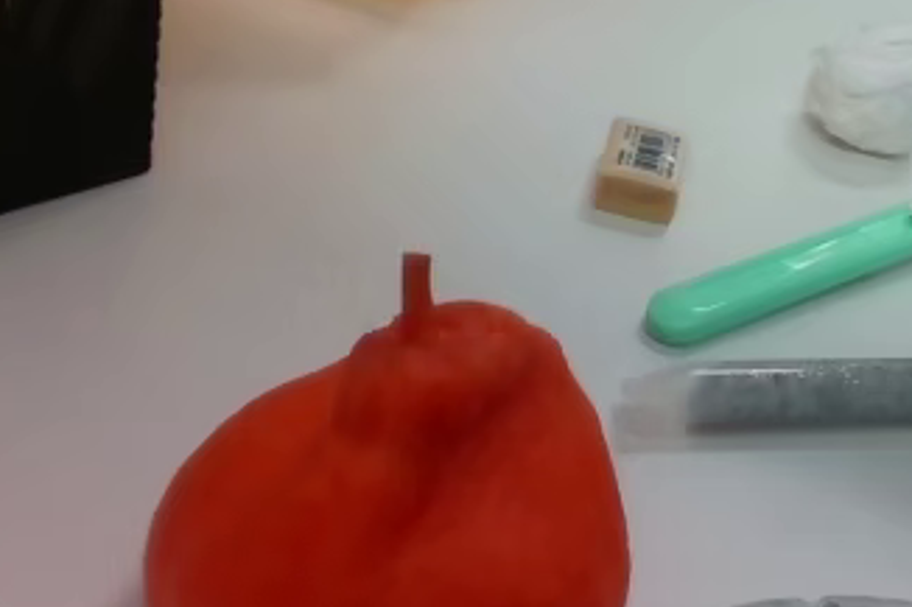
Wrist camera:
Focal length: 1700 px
Is the grey glittery pen nearer the camera than the eraser, or is it the reverse? Reply in plain English.
Answer: The grey glittery pen, it seems.
What does the eraser measure across? I need it in centimetres. Reply in plain English.
Answer: The eraser: about 2.2 centimetres.
